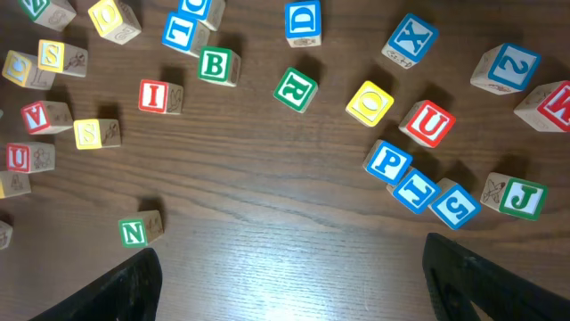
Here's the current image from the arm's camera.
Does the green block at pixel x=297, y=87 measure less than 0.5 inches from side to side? No.
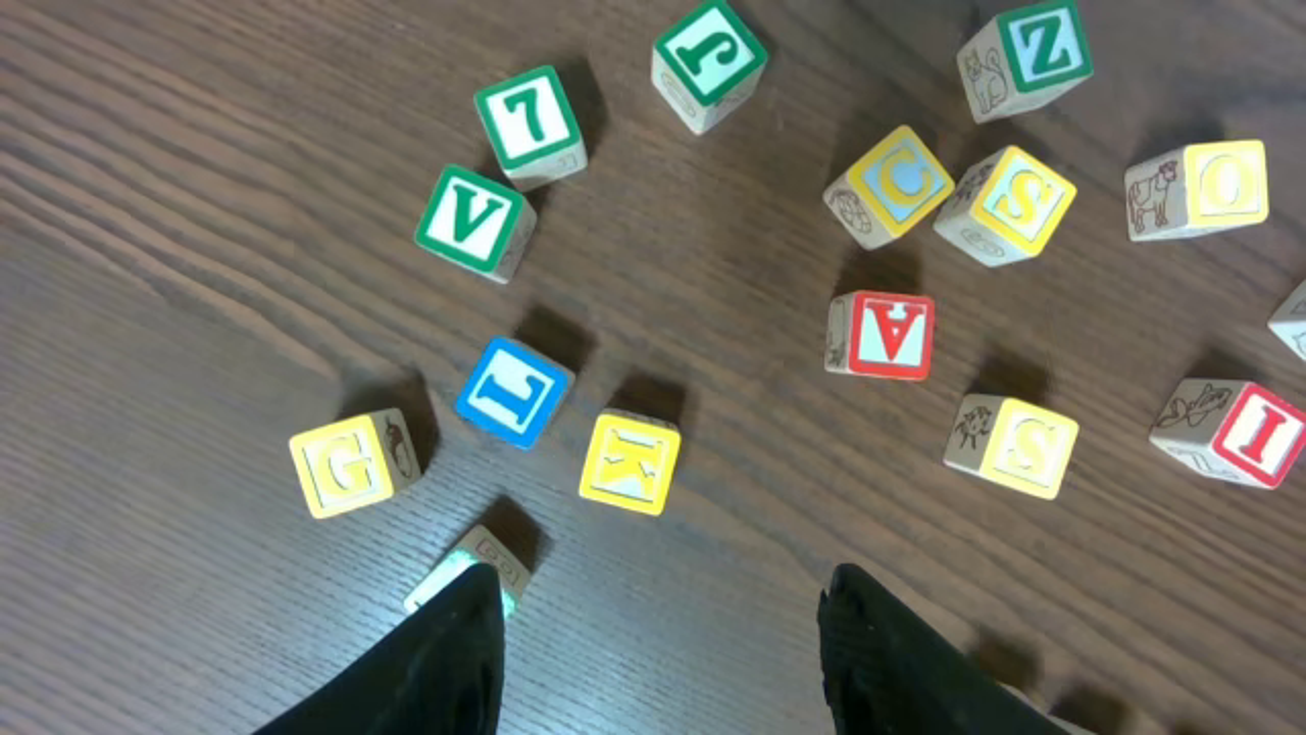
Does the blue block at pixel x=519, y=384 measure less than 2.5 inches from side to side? Yes.
